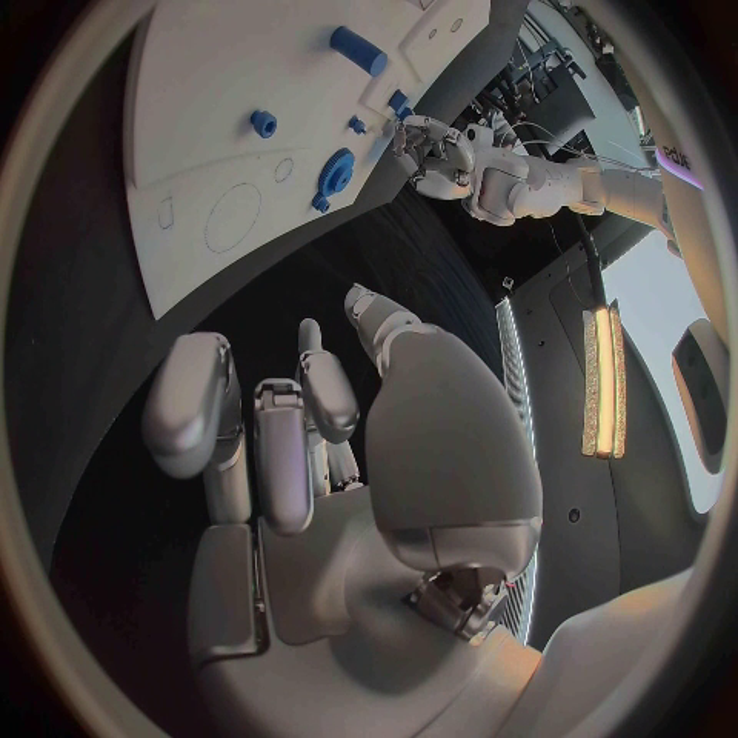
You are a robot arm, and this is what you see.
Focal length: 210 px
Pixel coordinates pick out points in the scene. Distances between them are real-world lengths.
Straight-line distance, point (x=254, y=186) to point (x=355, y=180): 24 cm.
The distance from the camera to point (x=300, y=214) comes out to 25 cm.
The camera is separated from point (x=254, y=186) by 14 cm.
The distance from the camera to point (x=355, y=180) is 32 cm.
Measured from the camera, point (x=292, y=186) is 19 cm away.
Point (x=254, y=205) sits 16 cm from the camera.
